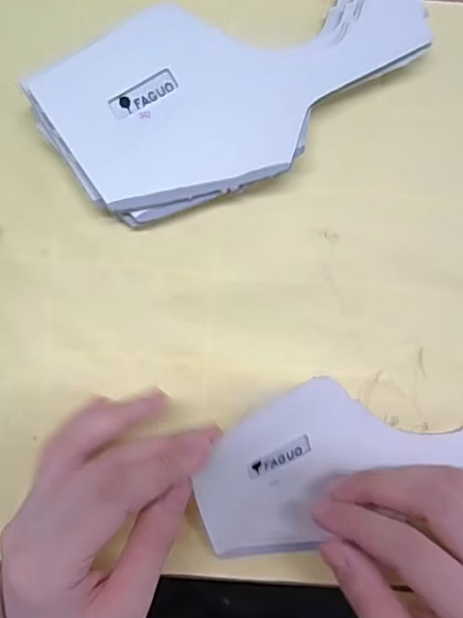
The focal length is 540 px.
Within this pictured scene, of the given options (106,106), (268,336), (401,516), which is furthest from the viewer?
(268,336)

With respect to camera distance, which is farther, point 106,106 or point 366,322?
point 366,322

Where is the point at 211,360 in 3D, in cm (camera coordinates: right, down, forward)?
(-1.1, 2.7, 28.6)

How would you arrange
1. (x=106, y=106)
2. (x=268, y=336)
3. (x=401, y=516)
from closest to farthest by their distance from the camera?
1. (x=401, y=516)
2. (x=106, y=106)
3. (x=268, y=336)

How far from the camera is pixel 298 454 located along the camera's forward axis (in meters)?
0.273

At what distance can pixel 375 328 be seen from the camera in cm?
28.9

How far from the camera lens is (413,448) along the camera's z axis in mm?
292

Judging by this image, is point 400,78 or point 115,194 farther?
point 400,78

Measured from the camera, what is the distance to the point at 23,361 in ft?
0.920

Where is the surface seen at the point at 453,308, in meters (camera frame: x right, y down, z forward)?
(0.118, -0.001, 0.291)

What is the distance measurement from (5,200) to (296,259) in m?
0.159

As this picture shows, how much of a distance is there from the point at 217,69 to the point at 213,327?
131 millimetres

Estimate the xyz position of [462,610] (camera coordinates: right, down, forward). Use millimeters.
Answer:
(91, 118, 218)

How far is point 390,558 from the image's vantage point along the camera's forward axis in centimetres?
22.4

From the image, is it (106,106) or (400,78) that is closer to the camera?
(106,106)

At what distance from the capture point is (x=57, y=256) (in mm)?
285

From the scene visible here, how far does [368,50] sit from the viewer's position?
27.4 centimetres

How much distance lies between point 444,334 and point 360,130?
0.118 meters

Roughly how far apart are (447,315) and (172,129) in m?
0.174

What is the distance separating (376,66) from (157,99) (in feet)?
0.371

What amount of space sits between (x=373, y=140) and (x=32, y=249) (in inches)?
7.50

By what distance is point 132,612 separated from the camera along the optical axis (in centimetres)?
22.4

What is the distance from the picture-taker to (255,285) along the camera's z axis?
0.284 meters
